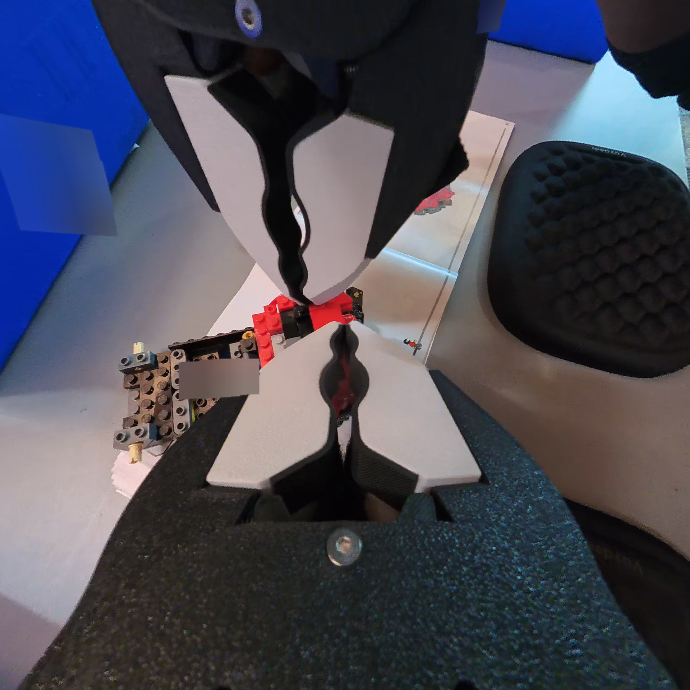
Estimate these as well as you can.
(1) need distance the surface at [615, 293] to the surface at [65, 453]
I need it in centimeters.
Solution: 31.9
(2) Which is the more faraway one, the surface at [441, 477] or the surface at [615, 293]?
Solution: surface at [615, 293]
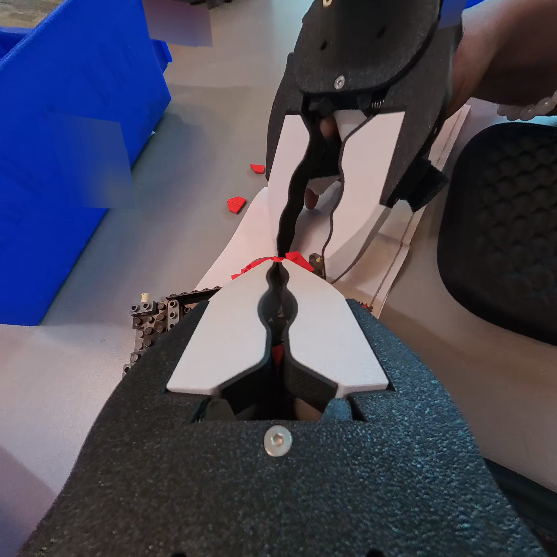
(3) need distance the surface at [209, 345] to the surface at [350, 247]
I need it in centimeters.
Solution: 9.1
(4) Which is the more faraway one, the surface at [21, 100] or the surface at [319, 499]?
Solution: surface at [21, 100]
